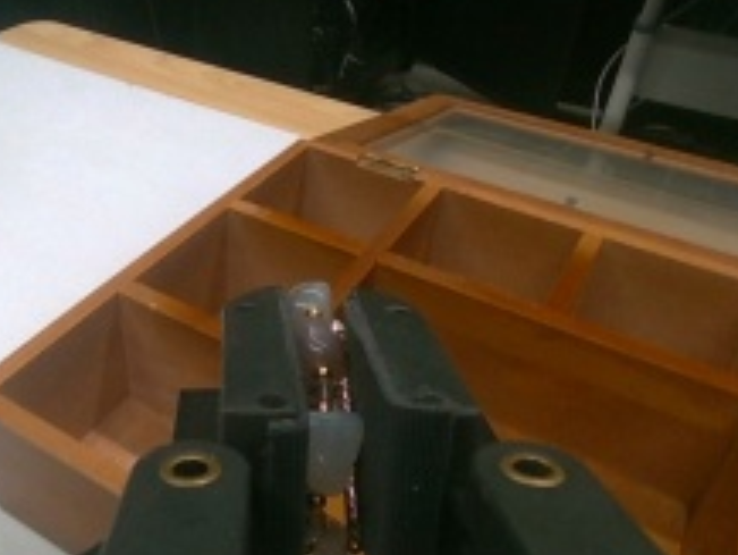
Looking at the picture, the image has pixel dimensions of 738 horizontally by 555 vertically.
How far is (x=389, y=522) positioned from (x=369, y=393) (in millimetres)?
15

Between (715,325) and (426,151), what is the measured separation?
0.521ft

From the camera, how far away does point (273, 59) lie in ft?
5.556

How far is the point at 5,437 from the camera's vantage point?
186mm

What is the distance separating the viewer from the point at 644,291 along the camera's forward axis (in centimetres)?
29.4

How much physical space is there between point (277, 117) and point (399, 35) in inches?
70.08

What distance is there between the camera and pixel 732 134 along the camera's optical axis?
6.664ft

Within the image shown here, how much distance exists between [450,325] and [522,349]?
0.96 inches

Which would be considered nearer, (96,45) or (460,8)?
(96,45)

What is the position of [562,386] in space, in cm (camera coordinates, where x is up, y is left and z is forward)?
(-3.6, -6.2, 25.8)

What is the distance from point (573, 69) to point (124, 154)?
1558 millimetres

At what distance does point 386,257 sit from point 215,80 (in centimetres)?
34.7

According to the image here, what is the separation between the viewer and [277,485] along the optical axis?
0.240 ft

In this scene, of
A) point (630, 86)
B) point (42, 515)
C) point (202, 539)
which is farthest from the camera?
point (630, 86)

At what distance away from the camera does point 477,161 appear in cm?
40.1

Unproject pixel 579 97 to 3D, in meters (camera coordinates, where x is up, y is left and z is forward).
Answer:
(0.412, -0.470, 1.822)

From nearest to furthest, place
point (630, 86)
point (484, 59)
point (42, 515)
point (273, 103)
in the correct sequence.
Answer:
point (42, 515) < point (273, 103) < point (630, 86) < point (484, 59)

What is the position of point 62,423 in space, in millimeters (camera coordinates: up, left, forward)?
(-47, 98, 224)

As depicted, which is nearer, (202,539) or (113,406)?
(202,539)

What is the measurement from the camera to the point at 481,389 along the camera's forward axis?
0.890ft

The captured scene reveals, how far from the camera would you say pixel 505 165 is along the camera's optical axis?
41.2 centimetres

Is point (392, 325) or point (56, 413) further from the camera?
point (56, 413)

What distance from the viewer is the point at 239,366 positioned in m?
0.083
